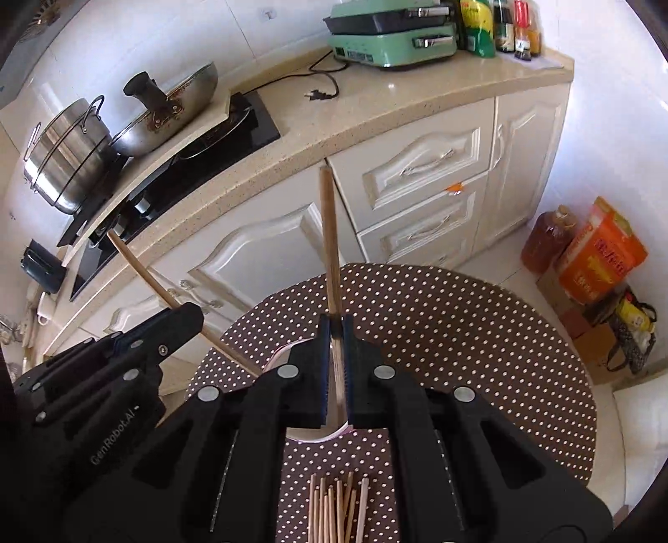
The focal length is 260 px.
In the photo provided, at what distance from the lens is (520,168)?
607 millimetres

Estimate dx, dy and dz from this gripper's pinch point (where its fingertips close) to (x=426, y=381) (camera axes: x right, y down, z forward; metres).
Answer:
(0.094, 0.093, 0.105)

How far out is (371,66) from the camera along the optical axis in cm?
51.3

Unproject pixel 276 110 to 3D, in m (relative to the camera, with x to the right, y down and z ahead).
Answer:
(-0.130, -0.322, 0.490)

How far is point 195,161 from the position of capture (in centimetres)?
47.8

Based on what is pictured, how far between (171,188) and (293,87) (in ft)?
1.30

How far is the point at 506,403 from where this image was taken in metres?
0.19

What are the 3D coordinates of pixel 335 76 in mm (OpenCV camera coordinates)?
(-1, -447, 523)

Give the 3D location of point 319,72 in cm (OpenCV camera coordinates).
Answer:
(-4.5, -50.8, 57.5)

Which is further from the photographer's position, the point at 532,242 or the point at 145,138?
the point at 532,242

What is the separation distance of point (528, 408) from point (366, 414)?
25.2cm

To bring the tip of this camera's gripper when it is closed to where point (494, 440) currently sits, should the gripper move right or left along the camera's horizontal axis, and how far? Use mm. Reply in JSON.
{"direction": "right", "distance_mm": 43}

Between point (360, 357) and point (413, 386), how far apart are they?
0.02m

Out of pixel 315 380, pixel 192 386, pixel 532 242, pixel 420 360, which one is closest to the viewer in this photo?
pixel 315 380

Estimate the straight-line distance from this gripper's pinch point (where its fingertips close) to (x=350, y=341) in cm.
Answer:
3.4

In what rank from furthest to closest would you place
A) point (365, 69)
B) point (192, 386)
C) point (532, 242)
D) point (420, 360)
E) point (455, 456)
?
point (532, 242) → point (365, 69) → point (192, 386) → point (420, 360) → point (455, 456)

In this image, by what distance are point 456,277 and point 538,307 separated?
2.842 feet

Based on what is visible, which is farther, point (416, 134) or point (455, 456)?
point (416, 134)

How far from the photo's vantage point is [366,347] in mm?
93

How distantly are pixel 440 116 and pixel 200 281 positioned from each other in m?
0.59

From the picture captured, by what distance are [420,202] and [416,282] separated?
0.33m

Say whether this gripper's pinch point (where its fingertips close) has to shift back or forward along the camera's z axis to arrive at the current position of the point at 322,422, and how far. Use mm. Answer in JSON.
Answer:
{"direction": "back", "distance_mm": 65}

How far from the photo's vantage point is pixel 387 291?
0.30m

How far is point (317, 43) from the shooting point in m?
0.65

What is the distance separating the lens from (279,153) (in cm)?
37.8

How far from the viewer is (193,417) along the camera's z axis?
2.05 inches

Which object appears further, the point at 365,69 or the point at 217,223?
the point at 365,69
